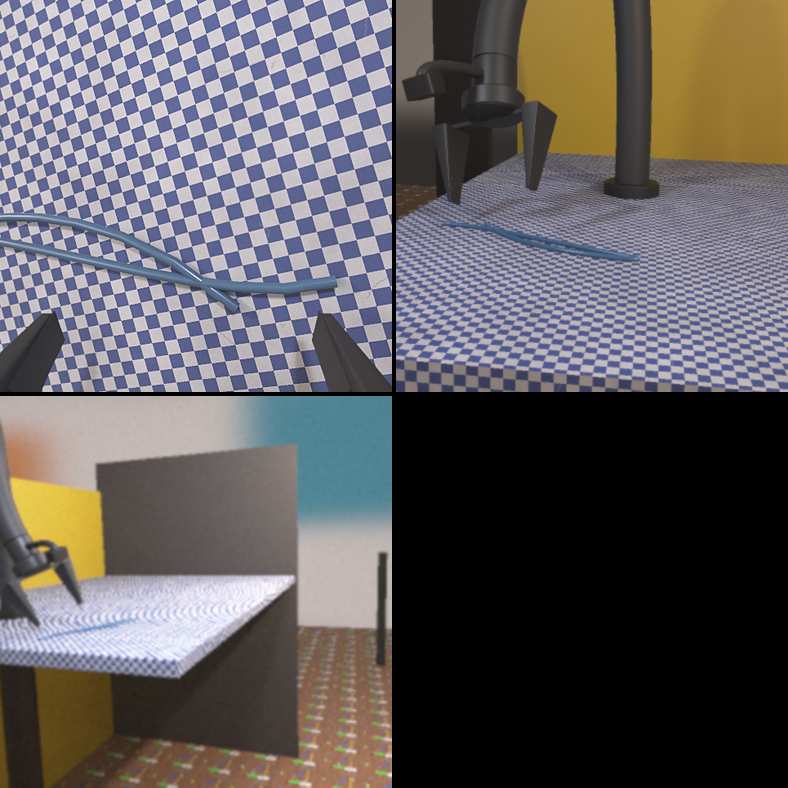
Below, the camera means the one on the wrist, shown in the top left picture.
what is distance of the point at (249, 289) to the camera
approximately 14.7cm
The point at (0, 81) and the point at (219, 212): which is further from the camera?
the point at (0, 81)
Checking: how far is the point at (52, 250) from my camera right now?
approximately 18.5cm
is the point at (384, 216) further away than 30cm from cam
no
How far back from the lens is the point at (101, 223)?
approximately 17.9cm
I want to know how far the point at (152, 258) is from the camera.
approximately 17.0cm
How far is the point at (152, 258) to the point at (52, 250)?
approximately 6.6cm
